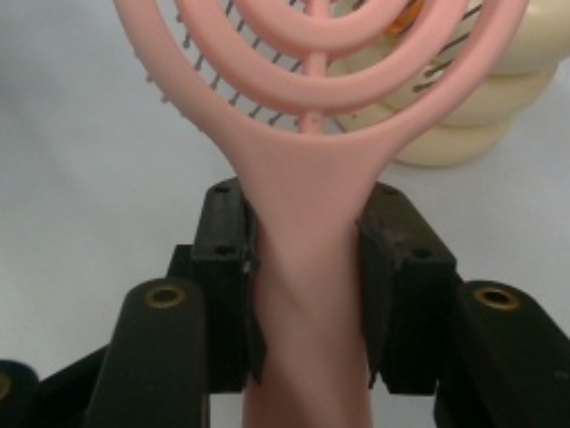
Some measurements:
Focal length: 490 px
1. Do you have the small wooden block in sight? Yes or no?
No.
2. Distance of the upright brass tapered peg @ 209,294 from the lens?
I don't see the upright brass tapered peg anywhere in the frame.
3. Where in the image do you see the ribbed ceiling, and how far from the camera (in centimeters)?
I can't find the ribbed ceiling in this picture.
